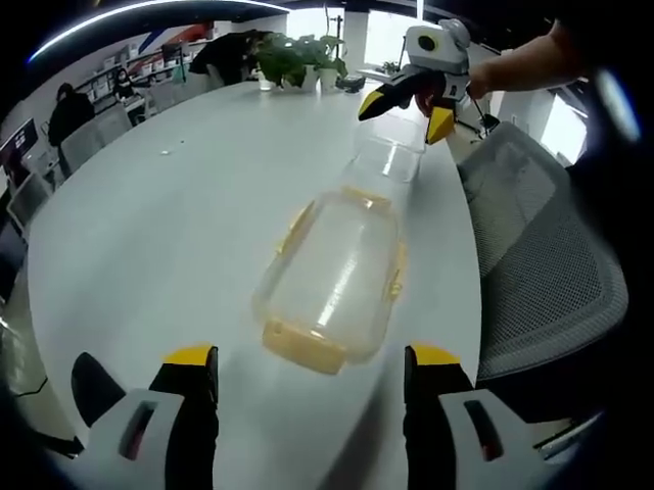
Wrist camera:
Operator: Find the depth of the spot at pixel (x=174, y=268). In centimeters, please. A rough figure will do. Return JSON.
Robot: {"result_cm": 19}
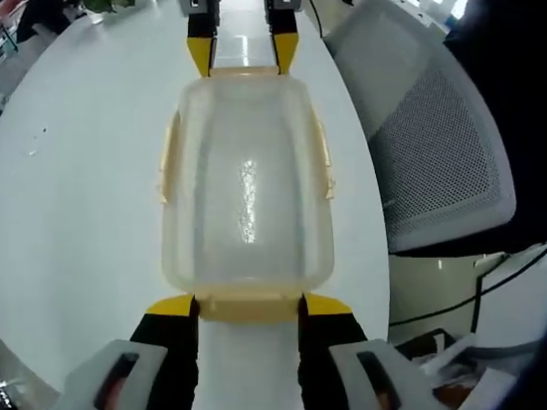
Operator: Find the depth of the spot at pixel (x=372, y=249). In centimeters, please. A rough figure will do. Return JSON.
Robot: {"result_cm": 23}
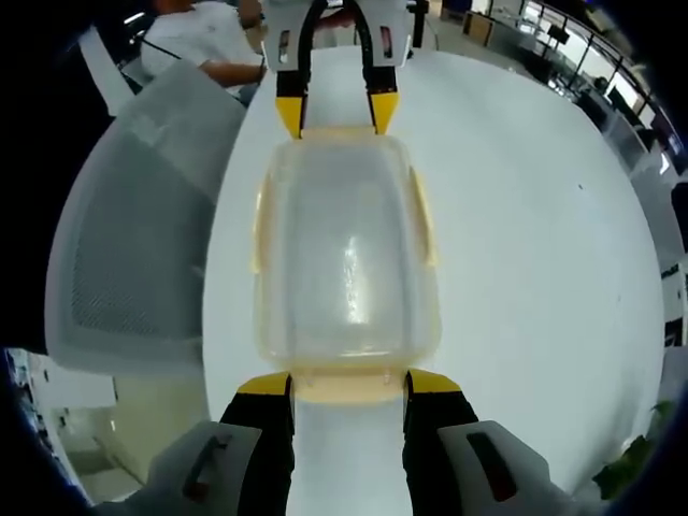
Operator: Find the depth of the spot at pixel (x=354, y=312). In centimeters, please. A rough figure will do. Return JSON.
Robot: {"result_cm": 17}
